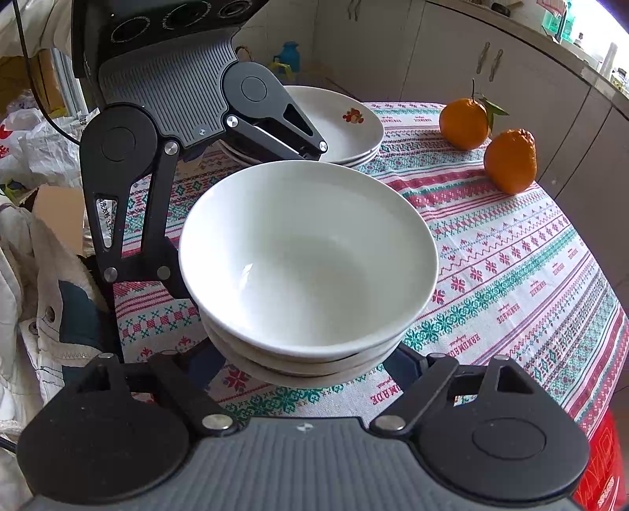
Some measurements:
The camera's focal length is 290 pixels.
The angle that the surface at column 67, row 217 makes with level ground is 24 deg.
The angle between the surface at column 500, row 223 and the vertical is 90 deg.
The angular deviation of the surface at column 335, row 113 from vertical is 50 deg.
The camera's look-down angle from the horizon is 54 deg.
